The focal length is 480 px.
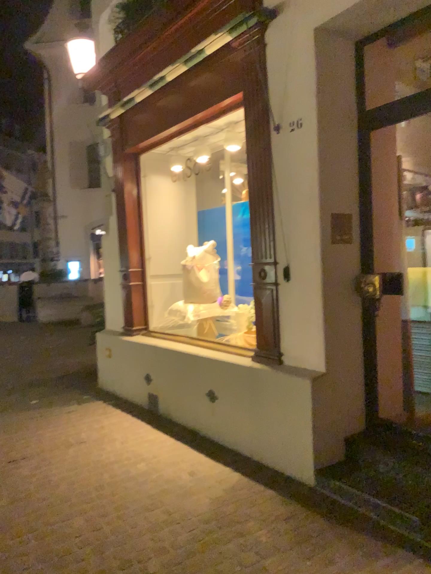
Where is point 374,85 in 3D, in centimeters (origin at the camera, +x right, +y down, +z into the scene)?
(117, -143, 349)

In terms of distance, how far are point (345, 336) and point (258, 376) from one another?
0.71 meters

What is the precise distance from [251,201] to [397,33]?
144cm

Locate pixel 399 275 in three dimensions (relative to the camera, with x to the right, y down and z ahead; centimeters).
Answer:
(133, -4, 345)

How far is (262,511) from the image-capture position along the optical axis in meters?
2.78

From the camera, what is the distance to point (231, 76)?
3.79 metres

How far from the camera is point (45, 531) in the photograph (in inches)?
108

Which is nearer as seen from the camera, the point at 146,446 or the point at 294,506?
the point at 294,506

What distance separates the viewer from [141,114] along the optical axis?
4.97m

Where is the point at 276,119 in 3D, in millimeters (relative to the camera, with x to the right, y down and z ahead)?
(433, -1140, 3377)

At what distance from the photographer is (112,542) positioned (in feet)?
8.49

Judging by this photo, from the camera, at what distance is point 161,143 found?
4902 mm

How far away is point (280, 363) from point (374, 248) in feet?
3.51

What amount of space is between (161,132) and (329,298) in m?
2.64

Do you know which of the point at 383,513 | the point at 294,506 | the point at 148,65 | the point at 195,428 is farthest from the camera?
the point at 148,65

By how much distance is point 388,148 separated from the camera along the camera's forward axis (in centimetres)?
348

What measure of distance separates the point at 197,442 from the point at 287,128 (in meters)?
2.53

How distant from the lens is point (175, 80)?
4355 millimetres

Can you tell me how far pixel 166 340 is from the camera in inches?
190

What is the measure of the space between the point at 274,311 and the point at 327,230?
82cm

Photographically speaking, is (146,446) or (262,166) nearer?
(262,166)

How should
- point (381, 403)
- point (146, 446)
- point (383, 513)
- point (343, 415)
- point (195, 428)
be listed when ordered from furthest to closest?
point (195, 428), point (146, 446), point (381, 403), point (343, 415), point (383, 513)

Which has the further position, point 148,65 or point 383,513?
point 148,65
